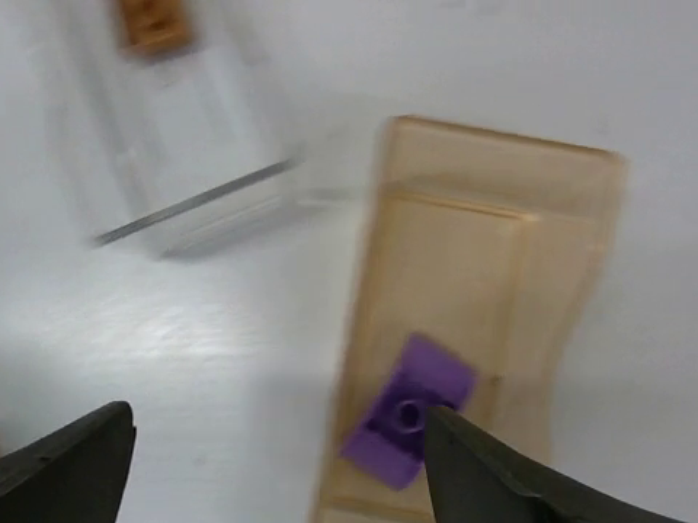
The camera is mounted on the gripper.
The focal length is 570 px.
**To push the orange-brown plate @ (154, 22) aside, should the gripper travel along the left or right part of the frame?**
left

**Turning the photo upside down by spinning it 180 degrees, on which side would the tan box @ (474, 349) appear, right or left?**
left

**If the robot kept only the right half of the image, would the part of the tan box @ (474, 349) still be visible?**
yes

